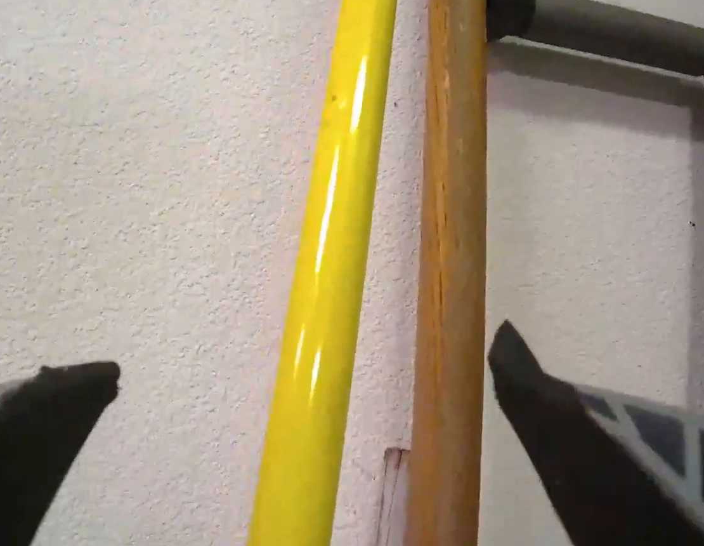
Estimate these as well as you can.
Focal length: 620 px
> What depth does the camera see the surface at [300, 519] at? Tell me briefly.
About 6.8 inches from the camera.
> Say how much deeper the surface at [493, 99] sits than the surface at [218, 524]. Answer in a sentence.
The surface at [493, 99] is 2.1 inches farther back.
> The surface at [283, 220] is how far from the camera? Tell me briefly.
Somewhere near 14.4 inches.
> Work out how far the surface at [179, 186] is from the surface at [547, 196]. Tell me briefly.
About 9.1 inches, straight-line.
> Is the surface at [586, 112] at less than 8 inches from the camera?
Nope
